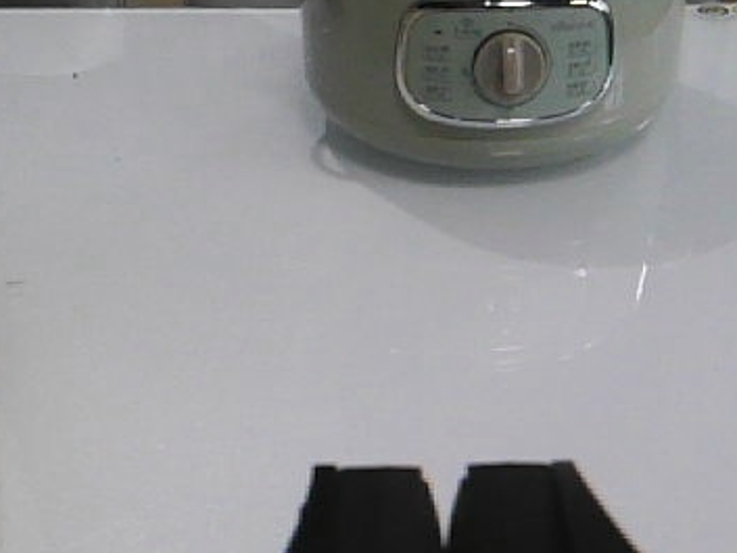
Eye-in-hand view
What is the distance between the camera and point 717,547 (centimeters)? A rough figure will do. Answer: Point 717,547 sits about 39 cm away.
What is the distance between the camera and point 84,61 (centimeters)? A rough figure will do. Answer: Point 84,61 sits about 80 cm away.
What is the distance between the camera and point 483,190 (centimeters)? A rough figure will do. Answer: Point 483,190 sits about 62 cm away.
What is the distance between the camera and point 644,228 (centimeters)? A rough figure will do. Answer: Point 644,228 sits about 58 cm away.
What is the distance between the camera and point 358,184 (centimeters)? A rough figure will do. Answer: Point 358,184 sits about 63 cm away.
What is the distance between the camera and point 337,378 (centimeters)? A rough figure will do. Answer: Point 337,378 sits about 48 cm away.
